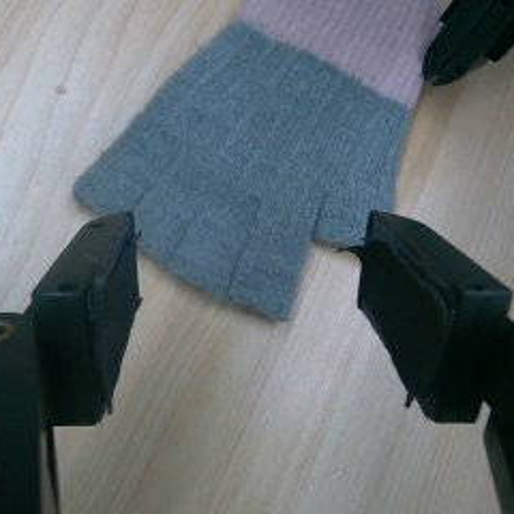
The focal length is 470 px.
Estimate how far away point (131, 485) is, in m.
0.16
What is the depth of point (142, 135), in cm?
18.7
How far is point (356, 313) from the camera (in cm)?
18.0
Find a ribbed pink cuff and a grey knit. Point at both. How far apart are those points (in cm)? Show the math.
Ribbed pink cuff: at (369, 37), depth ≈ 21.0 cm
Grey knit: at (249, 163), depth ≈ 18.7 cm
Difference in the image plane ≈ 8.4 cm
Depth difference = 21.0 - 18.7 = 2.3 cm
Total distance = √(difference in the image plane² + depth difference²) = √(8.4² + 2.3²) = 8.7 cm
